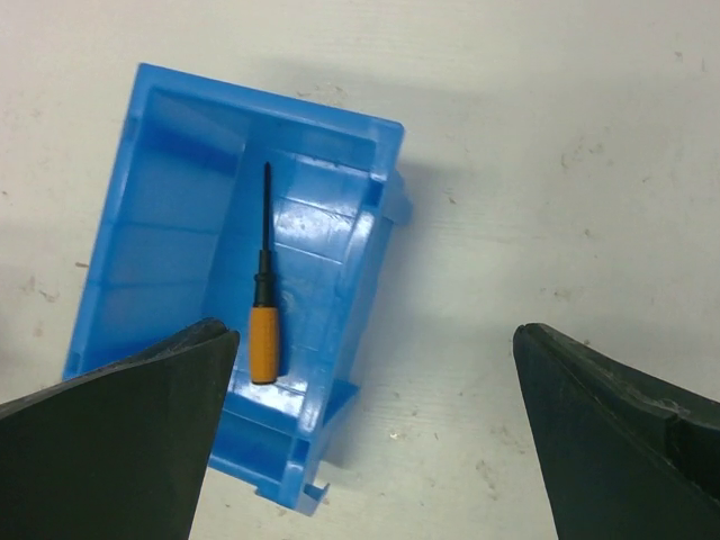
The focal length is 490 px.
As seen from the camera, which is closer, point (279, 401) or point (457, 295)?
point (457, 295)

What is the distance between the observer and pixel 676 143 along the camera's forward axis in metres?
0.30

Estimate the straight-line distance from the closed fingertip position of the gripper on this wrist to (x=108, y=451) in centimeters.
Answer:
8.1

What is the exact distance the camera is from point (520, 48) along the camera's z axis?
1.071 feet

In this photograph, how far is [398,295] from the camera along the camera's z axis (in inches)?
13.76

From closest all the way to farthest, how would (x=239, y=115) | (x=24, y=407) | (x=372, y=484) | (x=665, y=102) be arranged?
(x=24, y=407), (x=239, y=115), (x=665, y=102), (x=372, y=484)

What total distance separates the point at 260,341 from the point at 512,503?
209 millimetres

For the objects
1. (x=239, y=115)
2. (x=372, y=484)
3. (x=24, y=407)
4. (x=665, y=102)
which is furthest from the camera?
(x=372, y=484)

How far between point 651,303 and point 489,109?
169mm

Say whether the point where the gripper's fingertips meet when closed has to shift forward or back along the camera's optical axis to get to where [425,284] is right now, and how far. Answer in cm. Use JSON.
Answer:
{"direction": "forward", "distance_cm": 19.5}

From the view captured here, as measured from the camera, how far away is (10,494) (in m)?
0.06

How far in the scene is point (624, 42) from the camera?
311mm

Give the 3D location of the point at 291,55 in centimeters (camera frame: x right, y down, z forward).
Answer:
(-5.0, -15.9, 36.4)

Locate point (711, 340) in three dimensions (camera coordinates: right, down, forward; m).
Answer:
(0.227, 0.046, 0.302)

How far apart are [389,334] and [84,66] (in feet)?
1.08

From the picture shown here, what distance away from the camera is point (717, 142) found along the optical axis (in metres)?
0.30

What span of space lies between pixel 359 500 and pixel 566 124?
30.3 cm

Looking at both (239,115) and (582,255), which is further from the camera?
(582,255)

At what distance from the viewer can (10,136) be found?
423 mm

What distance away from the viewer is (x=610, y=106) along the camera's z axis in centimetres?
31.4

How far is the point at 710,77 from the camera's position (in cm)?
29.9

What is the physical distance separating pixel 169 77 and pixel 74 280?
0.759 ft

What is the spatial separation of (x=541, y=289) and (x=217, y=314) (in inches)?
9.41

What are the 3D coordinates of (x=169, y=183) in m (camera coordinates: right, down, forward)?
(-0.117, -0.053, 0.305)

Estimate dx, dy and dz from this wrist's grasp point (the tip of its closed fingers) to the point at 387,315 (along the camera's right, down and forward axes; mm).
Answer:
(16, 15, 202)

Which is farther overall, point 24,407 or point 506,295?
point 506,295

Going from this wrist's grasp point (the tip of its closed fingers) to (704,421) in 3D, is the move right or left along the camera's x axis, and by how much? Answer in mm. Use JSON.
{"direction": "right", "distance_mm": 47}
